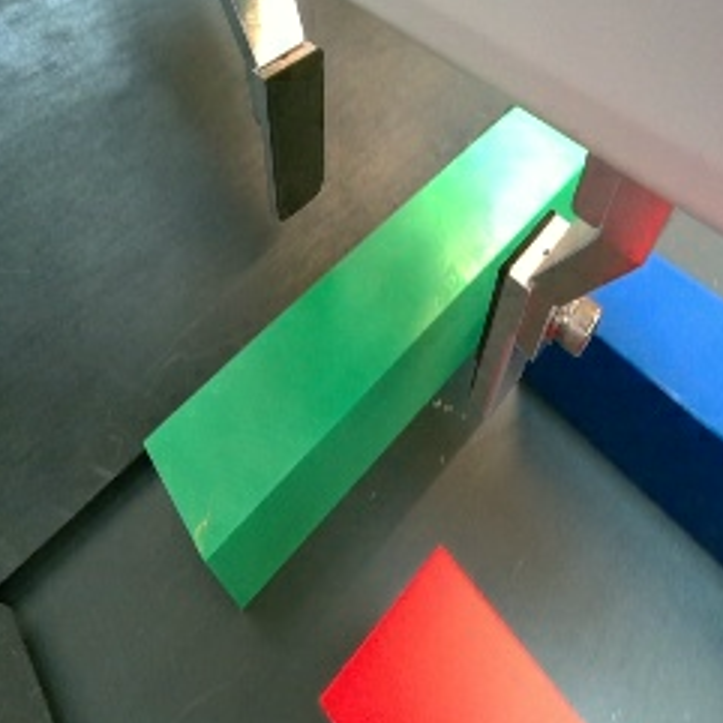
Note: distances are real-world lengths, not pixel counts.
### Next, the distance between the point at (547,178) and the point at (364,349).
3.6 inches

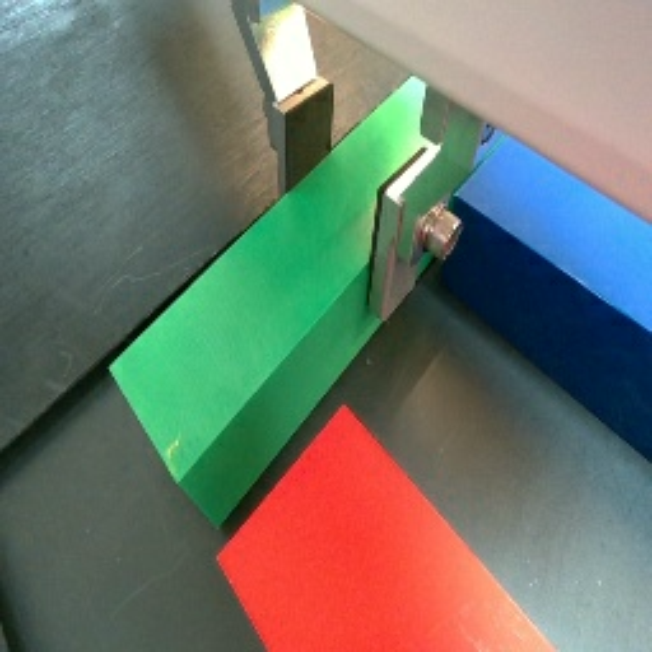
### Next, the distance between the point at (643,487) and the point at (373,143).
5.1 inches

